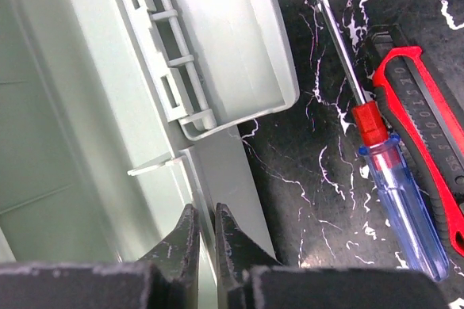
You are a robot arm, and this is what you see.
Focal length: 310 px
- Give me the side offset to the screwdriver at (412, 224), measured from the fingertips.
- 12.1 centimetres right
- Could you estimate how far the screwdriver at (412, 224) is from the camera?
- 18.5 centimetres
